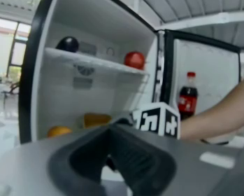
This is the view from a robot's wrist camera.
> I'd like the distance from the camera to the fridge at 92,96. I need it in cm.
45.4
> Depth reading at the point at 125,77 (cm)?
47.8
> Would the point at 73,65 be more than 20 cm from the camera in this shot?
yes
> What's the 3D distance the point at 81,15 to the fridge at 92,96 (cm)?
32.4
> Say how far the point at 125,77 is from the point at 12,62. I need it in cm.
376.0
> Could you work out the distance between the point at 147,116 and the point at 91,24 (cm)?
33.6
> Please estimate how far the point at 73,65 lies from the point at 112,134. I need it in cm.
34.1
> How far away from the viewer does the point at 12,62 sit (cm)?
207.6
